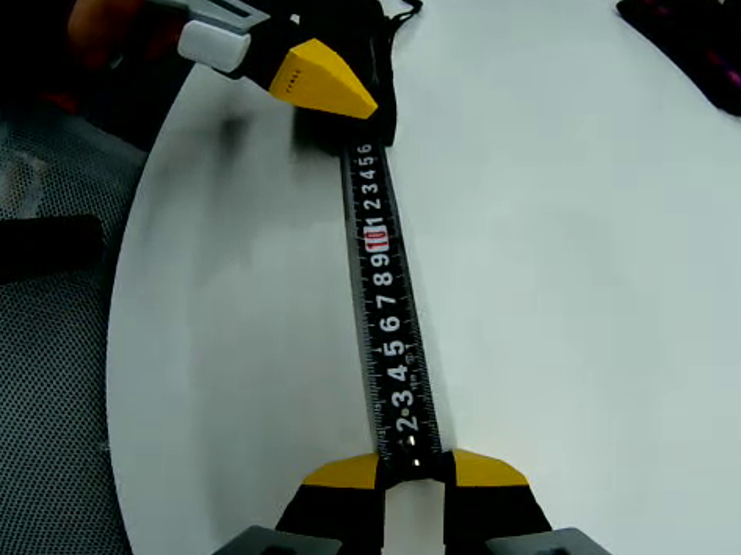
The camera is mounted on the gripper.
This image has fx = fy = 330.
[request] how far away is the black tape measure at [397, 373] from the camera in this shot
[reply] 12 centimeters
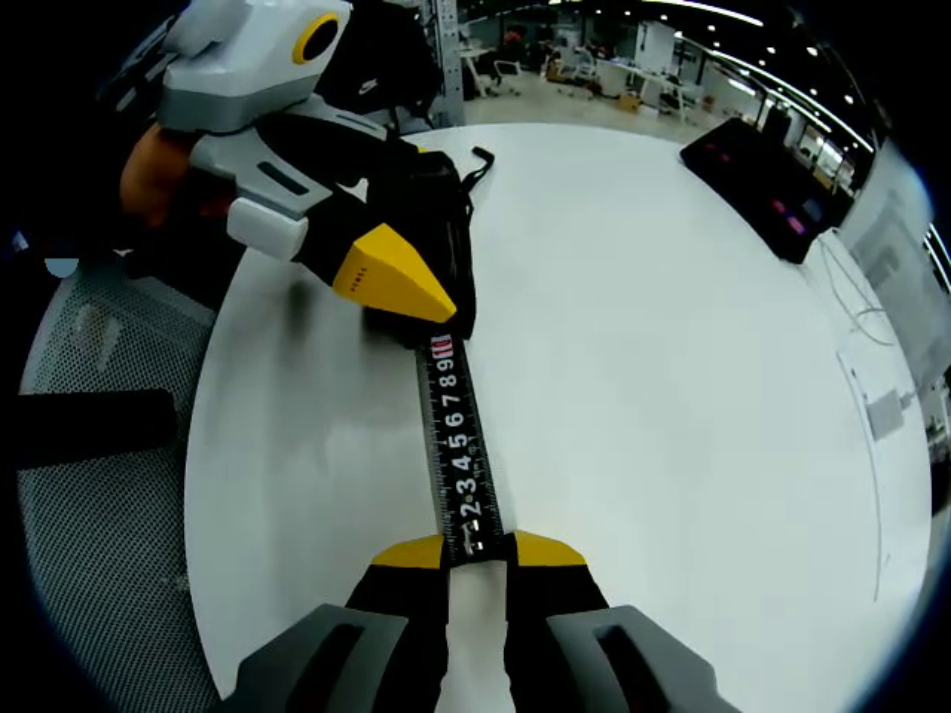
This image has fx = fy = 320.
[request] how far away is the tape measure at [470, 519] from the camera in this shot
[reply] 11 centimeters
